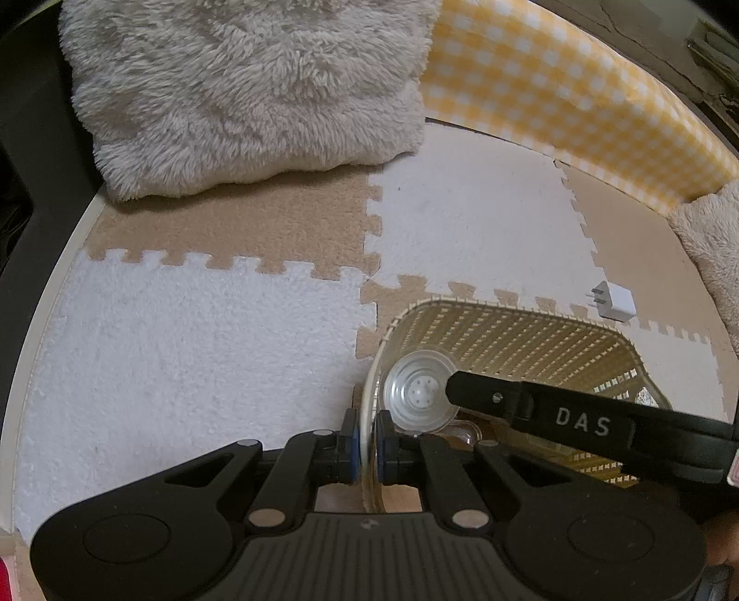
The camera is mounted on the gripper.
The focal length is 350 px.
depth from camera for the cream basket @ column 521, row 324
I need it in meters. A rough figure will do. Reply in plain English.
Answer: About 0.19m.
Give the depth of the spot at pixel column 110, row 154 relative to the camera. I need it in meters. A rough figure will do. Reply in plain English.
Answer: Approximately 0.22m.
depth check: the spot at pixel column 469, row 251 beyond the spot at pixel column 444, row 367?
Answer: yes
